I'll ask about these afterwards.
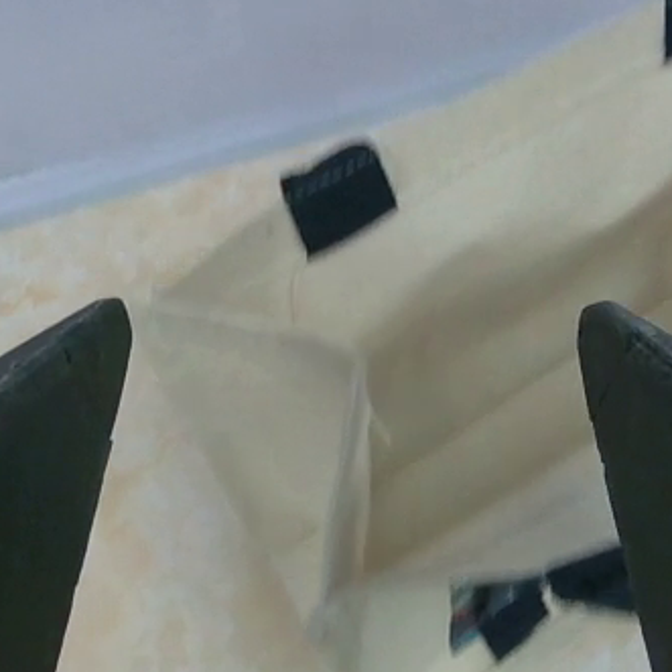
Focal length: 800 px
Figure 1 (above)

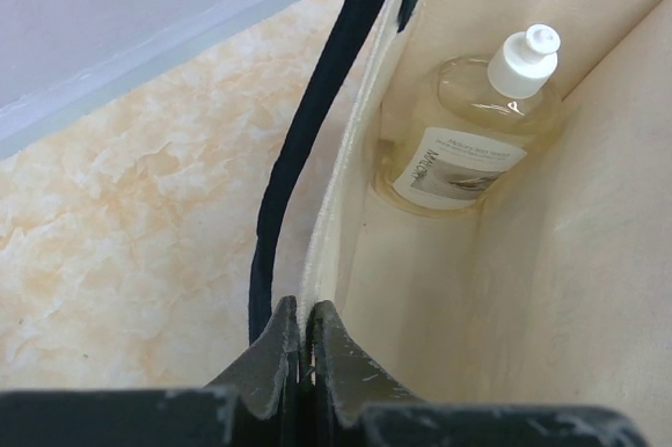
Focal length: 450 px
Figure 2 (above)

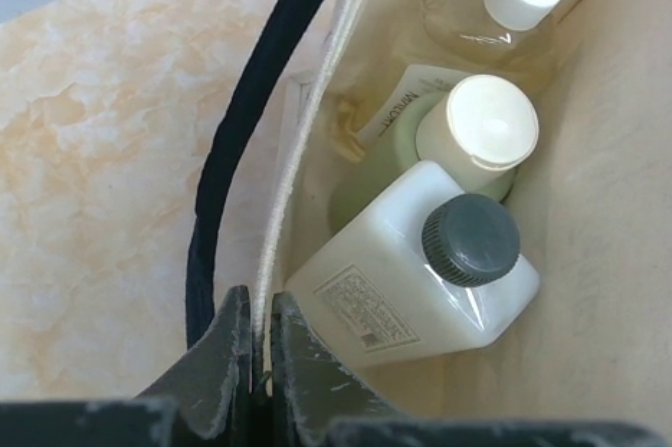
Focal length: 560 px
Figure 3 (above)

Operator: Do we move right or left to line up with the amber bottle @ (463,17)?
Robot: Right.
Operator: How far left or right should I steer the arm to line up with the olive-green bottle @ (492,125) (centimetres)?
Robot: Right: 10cm.
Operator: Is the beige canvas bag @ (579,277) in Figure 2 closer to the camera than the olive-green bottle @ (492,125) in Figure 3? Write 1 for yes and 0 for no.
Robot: 1
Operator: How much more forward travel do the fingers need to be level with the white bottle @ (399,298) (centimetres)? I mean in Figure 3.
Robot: 5cm.
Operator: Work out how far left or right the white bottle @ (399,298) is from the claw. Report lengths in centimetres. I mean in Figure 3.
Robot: Right: 6cm.
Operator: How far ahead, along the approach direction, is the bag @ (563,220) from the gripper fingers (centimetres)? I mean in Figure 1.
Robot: 15cm.
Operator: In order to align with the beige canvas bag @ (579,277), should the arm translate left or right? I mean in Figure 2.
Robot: Right.
